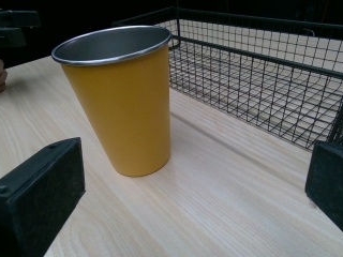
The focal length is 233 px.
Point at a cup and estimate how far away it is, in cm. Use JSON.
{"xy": [123, 98], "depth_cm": 15.4}
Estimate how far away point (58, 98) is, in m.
0.360
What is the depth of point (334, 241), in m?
0.148
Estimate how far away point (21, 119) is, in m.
0.318
